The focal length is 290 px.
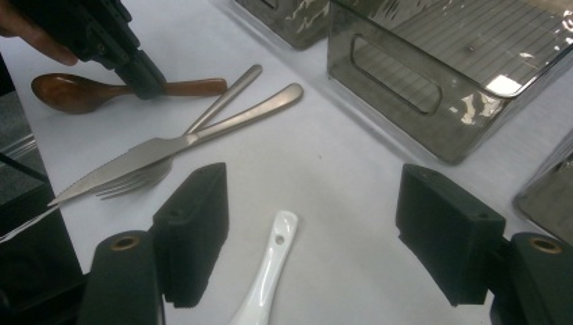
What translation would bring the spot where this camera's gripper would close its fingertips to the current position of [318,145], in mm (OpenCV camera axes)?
(18, -21, 137)

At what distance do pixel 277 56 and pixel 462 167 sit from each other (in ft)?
0.676

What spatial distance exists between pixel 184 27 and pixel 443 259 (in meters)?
0.371

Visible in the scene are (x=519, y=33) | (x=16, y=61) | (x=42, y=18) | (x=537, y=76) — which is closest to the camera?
(x=537, y=76)

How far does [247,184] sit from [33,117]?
9.38 inches

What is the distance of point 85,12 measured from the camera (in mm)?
212

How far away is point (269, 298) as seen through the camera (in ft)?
0.605

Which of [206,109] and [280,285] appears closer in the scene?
[280,285]

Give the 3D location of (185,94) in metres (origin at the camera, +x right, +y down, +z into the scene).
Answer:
(-0.098, -0.067, 0.287)

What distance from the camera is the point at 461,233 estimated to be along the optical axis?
0.227 feet

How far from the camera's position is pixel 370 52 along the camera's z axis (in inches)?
11.77

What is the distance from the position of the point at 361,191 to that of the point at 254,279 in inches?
3.94

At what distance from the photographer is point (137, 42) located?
0.258 m

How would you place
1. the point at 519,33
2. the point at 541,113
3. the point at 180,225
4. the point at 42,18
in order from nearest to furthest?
the point at 180,225
the point at 42,18
the point at 541,113
the point at 519,33

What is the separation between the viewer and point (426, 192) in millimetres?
82

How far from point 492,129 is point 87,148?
0.333m

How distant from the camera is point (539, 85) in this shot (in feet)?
0.679

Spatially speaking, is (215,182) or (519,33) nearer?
(215,182)

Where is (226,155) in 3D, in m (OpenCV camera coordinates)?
(-0.051, -0.007, 0.251)

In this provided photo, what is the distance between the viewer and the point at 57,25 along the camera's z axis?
204 mm

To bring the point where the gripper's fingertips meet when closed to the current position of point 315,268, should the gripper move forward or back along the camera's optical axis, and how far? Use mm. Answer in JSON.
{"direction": "forward", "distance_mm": 84}

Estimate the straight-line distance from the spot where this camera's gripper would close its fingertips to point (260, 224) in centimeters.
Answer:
11.4

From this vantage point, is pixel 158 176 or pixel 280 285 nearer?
pixel 280 285

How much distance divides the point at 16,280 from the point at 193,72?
0.245m

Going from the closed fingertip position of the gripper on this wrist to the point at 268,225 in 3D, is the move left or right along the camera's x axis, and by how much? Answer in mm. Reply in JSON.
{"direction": "left", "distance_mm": 22}

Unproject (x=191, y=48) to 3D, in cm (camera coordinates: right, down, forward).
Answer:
(-10.7, -12.9, 33.0)

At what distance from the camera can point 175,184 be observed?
238mm
